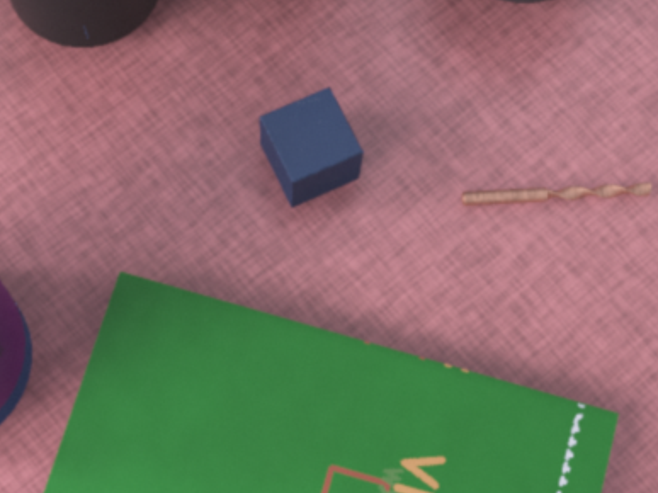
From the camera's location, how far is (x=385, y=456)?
46.2 cm

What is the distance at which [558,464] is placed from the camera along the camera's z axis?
0.463m

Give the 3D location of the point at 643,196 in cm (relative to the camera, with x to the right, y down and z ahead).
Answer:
(11.9, -1.9, 50.6)

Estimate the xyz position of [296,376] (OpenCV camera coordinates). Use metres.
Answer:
(-0.011, 0.046, 0.469)

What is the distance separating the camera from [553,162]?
511 mm

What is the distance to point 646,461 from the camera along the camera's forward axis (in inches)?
18.80

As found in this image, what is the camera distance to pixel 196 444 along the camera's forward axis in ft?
1.512

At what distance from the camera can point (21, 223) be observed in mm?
496

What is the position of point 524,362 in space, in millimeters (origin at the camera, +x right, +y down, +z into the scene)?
(71, 42, 487)

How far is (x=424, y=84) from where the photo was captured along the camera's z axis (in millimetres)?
519

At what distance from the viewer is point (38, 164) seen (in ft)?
1.651

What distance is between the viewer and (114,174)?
50.3 centimetres
